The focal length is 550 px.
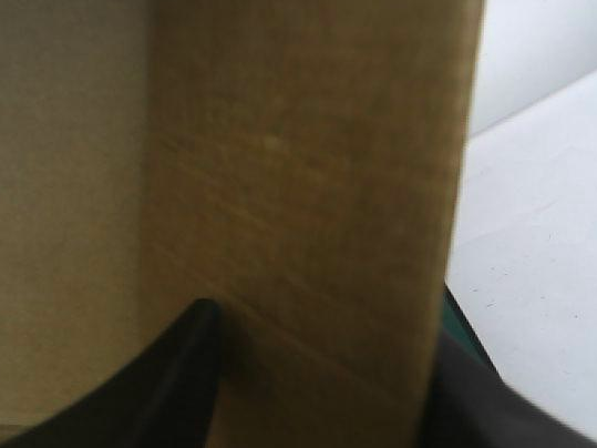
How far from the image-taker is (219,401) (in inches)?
5.36

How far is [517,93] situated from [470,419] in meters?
0.23

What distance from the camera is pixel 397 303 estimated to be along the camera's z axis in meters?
0.10

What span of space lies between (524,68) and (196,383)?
0.765 feet

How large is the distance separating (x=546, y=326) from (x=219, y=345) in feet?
0.58

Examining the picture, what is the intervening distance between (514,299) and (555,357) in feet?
0.09

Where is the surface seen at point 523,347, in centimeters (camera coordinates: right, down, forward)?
(9.8, 5.3, 24.2)

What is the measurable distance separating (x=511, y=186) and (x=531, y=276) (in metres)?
0.04

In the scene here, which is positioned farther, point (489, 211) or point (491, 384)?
point (489, 211)

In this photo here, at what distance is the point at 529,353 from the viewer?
0.794 feet

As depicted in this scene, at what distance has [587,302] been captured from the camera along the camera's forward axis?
0.806 ft

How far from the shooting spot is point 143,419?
0.07 meters

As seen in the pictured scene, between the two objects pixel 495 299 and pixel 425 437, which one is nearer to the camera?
pixel 425 437

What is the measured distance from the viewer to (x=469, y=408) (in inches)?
3.16

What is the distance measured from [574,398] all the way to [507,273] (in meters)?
0.06

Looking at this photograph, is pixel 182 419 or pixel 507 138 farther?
pixel 507 138

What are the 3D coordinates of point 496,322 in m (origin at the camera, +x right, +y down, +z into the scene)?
(0.087, 0.043, 0.244)

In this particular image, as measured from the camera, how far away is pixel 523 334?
9.55 inches

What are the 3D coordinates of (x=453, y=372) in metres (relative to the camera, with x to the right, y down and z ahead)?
(0.025, 0.024, 0.091)

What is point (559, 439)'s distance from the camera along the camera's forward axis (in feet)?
0.24

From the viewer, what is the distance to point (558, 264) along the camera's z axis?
0.25 m
